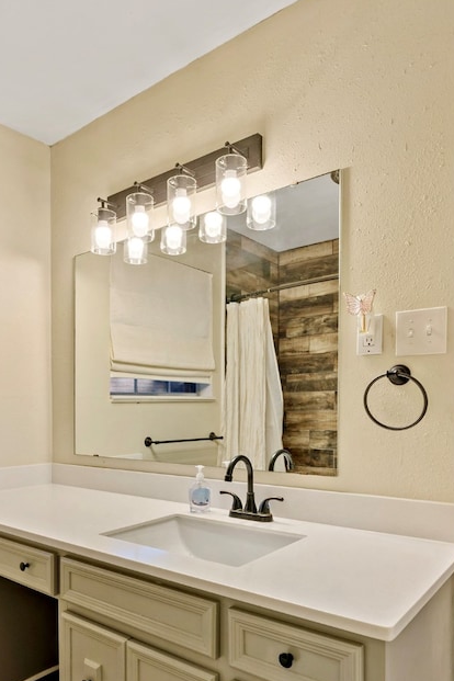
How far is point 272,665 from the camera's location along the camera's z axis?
0.97 meters

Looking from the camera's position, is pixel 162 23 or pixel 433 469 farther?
pixel 162 23

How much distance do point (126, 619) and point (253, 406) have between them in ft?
2.73

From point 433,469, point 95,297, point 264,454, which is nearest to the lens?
point 433,469

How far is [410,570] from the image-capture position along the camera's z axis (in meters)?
1.13

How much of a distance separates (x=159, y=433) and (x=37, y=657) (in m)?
1.10

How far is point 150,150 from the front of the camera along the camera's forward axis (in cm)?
224

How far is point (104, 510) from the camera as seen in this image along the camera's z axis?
5.86 feet

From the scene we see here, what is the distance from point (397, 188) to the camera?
1.59 m

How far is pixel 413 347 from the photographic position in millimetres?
1490

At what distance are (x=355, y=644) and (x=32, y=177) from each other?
2.47 m

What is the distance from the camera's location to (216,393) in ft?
6.27

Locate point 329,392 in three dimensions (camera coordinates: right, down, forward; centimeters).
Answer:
(32, 17, 164)

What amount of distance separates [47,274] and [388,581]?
2.15m

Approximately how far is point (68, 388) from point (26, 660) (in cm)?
121

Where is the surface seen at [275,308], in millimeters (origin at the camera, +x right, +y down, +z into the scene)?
(164, -98, 1798)

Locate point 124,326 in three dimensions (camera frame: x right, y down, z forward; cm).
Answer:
(-45, -5, 225)

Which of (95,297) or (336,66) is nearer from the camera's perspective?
(336,66)

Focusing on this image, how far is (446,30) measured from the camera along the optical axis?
5.12 ft

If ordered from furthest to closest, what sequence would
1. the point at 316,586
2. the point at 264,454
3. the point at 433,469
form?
the point at 264,454
the point at 433,469
the point at 316,586

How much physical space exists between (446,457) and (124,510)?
1086 mm

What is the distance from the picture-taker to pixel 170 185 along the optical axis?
202 cm
